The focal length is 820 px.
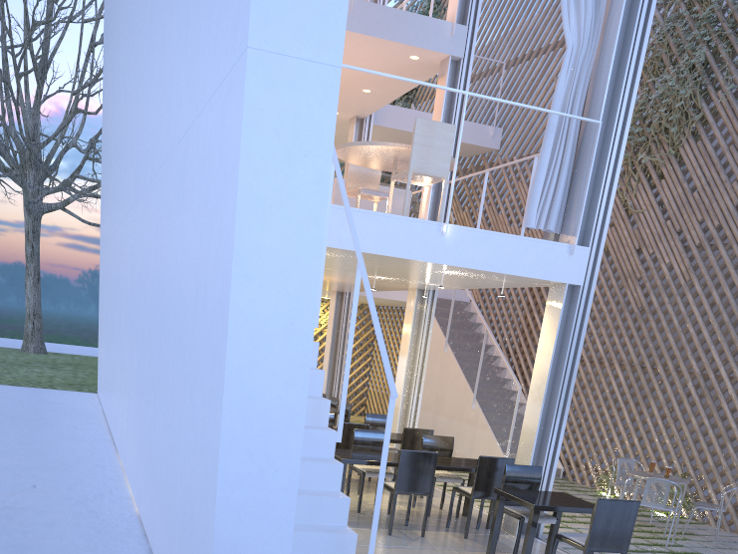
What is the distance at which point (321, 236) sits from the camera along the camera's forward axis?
6.34ft

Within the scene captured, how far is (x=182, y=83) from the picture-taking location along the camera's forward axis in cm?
289

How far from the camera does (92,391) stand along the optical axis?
919 centimetres

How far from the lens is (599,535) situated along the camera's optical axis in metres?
3.13

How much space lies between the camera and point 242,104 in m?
1.90

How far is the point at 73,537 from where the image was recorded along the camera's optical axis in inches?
125

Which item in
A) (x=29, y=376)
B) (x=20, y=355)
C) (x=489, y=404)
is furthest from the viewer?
(x=20, y=355)

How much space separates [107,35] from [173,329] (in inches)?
245

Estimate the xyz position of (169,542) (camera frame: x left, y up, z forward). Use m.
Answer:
(0.65, -0.80, 2.58)

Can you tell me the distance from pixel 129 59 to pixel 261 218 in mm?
3737

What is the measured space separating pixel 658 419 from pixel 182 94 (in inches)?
167

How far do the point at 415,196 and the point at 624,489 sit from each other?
5.33 metres

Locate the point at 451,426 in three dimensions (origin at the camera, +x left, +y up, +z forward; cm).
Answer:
(-73, -119, 726)

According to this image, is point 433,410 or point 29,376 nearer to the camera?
point 433,410

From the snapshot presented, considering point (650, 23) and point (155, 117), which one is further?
point (650, 23)

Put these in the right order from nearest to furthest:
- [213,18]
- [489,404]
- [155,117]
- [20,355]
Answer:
[213,18]
[155,117]
[489,404]
[20,355]

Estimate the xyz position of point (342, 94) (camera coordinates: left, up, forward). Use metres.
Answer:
(0.22, 1.25, 7.29)

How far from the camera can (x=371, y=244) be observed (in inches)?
156

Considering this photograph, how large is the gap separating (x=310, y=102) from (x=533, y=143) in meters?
6.36

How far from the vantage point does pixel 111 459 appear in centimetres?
507

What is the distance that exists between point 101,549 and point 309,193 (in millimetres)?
1834

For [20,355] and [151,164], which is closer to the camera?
[151,164]

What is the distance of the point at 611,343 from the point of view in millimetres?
6577
